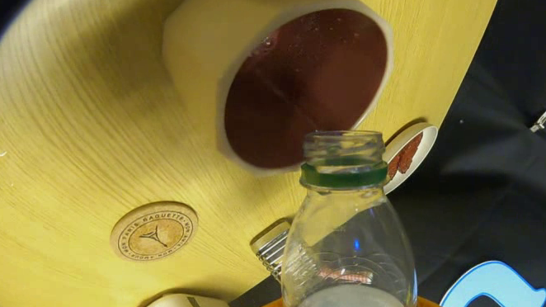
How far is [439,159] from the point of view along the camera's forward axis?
708 millimetres

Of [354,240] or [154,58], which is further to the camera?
[154,58]

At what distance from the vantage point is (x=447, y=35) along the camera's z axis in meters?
0.300

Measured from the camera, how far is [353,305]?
8.1 cm

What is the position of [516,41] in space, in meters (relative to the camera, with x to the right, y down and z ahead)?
(0.727, -0.474, 0.539)

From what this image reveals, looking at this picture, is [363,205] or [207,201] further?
[207,201]

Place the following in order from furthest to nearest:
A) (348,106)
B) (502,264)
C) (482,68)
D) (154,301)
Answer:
1. (482,68)
2. (502,264)
3. (154,301)
4. (348,106)

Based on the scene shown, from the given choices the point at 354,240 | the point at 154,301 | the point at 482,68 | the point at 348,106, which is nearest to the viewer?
the point at 354,240

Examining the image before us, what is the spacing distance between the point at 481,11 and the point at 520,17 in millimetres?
509

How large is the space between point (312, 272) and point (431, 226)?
661mm

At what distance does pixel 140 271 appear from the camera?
0.268m

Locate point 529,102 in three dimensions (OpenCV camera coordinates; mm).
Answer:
(829, -245, 591)

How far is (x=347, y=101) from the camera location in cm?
12.3

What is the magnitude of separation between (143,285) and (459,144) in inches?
36.10

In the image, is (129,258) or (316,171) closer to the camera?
(316,171)

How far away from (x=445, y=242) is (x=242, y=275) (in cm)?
51.5

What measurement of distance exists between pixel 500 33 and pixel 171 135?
0.985 metres

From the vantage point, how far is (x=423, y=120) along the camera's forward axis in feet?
1.621

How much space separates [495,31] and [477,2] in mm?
545

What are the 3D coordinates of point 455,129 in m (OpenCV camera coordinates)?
(0.593, -0.109, 0.747)

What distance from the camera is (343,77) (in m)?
0.119

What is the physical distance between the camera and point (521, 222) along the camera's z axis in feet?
1.704

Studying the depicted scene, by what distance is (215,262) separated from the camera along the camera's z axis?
374mm
